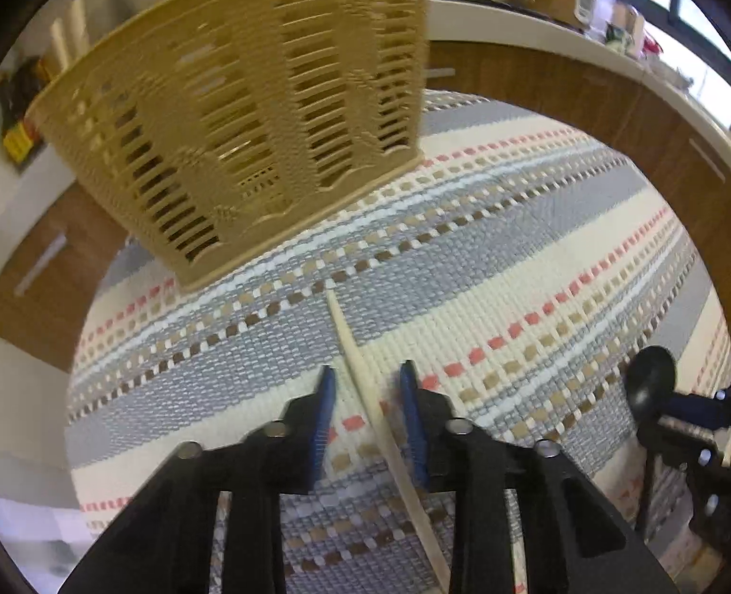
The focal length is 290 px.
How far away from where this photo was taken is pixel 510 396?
0.12 metres

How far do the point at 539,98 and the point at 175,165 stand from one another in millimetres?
537

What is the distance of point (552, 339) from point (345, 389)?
10.8 cm

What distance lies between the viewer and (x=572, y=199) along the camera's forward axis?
0.17 meters

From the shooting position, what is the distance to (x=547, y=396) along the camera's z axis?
0.384ft

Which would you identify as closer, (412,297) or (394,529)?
(394,529)

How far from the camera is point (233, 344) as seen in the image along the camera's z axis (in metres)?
0.14

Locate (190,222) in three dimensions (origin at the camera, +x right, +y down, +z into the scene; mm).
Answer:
(-86, -37, 122)

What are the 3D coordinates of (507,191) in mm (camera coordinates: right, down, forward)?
(96, -72, 174)

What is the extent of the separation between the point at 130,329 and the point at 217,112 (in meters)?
0.15

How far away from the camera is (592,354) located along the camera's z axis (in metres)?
0.12

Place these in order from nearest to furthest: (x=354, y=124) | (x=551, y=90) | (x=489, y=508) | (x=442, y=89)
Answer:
1. (x=489, y=508)
2. (x=354, y=124)
3. (x=442, y=89)
4. (x=551, y=90)

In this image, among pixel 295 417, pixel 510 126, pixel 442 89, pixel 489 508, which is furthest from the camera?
pixel 442 89

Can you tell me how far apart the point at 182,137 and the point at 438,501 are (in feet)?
0.61

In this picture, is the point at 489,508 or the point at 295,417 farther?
the point at 295,417

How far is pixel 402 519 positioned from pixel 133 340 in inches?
7.39

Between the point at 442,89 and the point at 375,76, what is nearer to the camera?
the point at 375,76

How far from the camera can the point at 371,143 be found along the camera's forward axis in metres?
0.15

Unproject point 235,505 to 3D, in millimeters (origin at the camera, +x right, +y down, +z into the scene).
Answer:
(-27, 42, 44)

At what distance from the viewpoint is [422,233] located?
162mm

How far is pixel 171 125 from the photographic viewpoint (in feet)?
0.26

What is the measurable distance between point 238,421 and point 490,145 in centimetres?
25.4

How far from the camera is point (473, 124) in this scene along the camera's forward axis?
8.30 inches
